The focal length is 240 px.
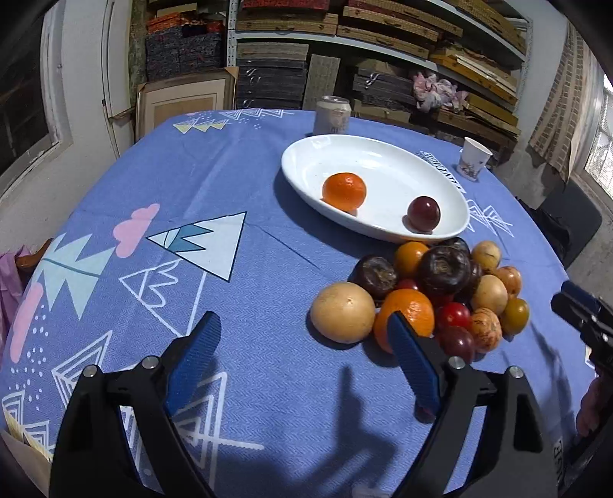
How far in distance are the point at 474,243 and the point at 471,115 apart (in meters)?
1.360

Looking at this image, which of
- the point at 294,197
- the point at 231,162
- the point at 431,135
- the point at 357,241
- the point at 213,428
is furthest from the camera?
the point at 431,135

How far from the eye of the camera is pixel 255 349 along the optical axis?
154 millimetres

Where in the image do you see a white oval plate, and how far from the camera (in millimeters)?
[307, 161], 318 millimeters

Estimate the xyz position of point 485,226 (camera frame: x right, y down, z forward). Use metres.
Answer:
(0.295, -0.043, 0.294)

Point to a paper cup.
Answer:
(473,157)

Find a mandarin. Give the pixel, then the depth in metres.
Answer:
(344, 190), 0.222 metres

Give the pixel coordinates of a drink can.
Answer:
[332,115]

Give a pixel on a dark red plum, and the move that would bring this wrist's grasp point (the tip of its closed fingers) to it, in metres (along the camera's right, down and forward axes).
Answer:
(423, 213), offset (0.131, -0.077, 0.098)

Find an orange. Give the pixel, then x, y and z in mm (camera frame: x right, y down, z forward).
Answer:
(412,310), at (70, 37, 137)

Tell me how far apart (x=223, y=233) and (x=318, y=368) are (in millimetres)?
155

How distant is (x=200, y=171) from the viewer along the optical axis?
1.002 feet

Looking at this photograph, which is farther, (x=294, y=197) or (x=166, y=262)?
(x=294, y=197)

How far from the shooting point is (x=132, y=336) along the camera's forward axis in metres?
0.141

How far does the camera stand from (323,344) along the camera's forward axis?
161mm

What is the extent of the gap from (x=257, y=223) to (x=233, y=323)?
112mm

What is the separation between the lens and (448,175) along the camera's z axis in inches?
15.75

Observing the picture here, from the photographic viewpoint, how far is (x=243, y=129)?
434mm

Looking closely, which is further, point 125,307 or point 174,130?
point 174,130

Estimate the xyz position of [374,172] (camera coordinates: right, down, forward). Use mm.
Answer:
(111, -125, 341)

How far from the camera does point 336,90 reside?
121.1 centimetres

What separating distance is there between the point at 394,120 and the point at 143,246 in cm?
144.2

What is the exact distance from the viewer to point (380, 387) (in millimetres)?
140
